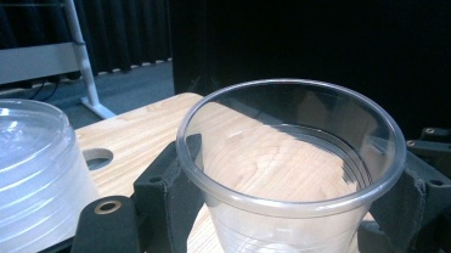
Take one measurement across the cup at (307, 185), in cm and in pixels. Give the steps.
True size ≈ 4.8 cm
Edge pixels: (197, 185), (392, 185)
Size in the image = 392 - 197 = 195 px
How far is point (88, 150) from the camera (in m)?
0.365
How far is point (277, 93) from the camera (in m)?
0.113
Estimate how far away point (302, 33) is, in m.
0.981
